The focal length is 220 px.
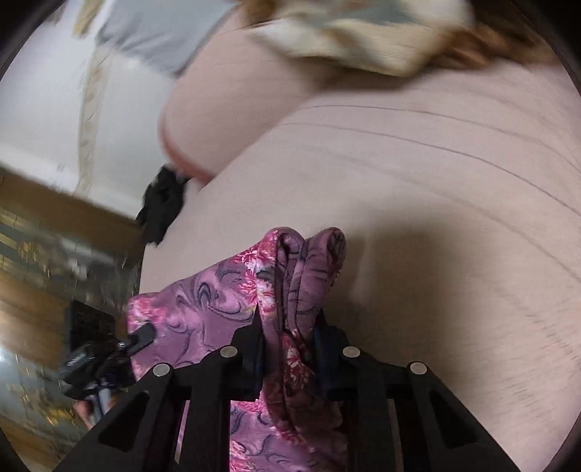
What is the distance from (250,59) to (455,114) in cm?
29.2

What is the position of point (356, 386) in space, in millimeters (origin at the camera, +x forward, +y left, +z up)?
(60, -23, -45)

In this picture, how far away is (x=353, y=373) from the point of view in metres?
0.067

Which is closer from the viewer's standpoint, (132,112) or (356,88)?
(356,88)

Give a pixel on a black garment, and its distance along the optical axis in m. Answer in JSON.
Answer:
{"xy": [163, 203], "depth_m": 0.530}

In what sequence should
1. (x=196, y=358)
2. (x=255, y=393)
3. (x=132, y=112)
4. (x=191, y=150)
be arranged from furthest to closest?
(x=132, y=112), (x=191, y=150), (x=196, y=358), (x=255, y=393)

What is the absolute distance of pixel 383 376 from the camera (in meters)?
0.060

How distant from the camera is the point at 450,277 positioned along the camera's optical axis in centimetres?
9.6

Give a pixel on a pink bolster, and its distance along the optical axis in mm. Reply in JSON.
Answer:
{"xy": [225, 120], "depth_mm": 345}

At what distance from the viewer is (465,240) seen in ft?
0.308

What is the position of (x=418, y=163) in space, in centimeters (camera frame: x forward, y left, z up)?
(12.9, -9.2, 6.0)

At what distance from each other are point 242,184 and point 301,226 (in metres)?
0.187

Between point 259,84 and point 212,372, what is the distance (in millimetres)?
365

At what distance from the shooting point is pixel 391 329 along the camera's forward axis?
0.367ft

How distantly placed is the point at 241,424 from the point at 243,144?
1.374 feet

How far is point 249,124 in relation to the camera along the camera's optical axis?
0.347 meters

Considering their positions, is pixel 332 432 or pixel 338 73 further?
pixel 338 73

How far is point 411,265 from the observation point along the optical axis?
11.6cm

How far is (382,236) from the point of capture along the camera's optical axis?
137 millimetres
